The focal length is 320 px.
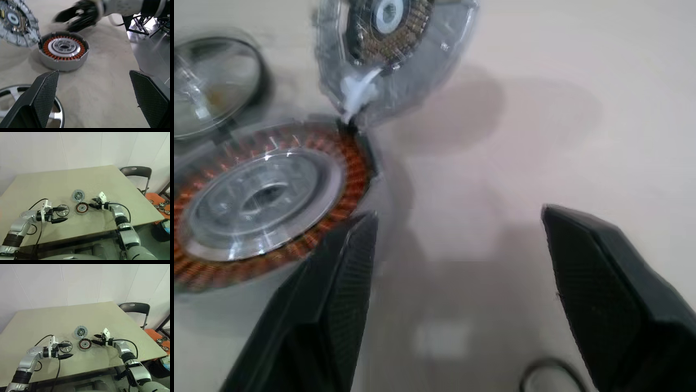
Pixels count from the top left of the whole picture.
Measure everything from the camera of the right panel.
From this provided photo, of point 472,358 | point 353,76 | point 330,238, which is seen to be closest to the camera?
point 330,238

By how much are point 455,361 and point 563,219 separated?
0.054 meters

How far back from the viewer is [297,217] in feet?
0.382

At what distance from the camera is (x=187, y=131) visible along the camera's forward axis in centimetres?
19.5

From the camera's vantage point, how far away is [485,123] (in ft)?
0.592

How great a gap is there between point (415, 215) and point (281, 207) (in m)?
0.054

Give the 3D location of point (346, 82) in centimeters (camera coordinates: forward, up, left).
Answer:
(14.1, 5.0, 3.6)

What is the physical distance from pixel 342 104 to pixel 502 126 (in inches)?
3.40

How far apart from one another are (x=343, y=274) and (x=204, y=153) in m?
0.124

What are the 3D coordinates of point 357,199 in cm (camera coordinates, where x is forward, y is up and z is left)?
(12.4, -0.1, 2.8)

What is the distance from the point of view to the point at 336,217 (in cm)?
11.8

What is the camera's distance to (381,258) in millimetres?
129

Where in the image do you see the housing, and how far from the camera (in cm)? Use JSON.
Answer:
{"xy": [264, 204], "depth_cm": 12.6}

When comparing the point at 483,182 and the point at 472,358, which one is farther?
the point at 483,182

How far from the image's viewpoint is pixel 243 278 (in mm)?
104

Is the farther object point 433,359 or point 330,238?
point 433,359

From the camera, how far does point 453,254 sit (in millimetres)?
125

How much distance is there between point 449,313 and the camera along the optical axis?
10.9 cm
